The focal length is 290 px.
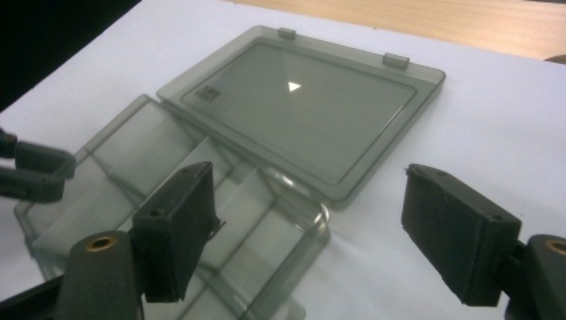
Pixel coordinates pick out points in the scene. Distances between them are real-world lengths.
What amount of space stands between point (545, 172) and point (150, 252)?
205 millimetres

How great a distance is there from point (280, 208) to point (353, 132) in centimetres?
7.8

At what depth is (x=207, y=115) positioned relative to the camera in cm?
27.2

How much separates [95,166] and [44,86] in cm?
25.6

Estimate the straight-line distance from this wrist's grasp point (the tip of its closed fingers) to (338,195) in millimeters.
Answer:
86

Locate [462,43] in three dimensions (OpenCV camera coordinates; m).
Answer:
(0.161, -0.104, 0.257)

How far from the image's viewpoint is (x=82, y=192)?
0.792 ft

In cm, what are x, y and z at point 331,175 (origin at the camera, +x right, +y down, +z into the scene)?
(3.4, 1.1, 20.2)

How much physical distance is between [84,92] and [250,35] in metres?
0.221

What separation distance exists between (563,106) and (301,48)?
204 millimetres

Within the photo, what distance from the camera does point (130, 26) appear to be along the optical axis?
42.3 centimetres

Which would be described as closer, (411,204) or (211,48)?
(411,204)

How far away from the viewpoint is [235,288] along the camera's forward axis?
17.8 cm

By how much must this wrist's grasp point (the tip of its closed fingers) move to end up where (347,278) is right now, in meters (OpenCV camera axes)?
(0.028, 0.061, 0.052)

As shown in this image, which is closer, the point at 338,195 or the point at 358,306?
the point at 358,306

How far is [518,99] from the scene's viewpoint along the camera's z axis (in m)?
0.192

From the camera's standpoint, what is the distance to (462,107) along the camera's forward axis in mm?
201

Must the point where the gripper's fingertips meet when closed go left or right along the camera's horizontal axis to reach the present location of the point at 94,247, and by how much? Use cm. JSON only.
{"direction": "left", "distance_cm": 5.1}

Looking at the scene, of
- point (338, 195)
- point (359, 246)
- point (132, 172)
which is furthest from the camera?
point (132, 172)

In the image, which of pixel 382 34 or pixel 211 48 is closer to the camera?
pixel 382 34

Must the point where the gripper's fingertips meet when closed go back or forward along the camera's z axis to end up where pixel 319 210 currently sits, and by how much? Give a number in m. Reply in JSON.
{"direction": "forward", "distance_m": 0.038}

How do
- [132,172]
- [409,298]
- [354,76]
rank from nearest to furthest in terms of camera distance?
[409,298], [132,172], [354,76]

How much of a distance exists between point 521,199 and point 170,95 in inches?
12.01

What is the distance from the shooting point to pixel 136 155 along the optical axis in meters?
0.215

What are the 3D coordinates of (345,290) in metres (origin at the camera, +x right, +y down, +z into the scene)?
(0.035, 0.073, 0.162)

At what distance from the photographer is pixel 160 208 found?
0.069 meters

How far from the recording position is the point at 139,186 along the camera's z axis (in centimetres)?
22.7
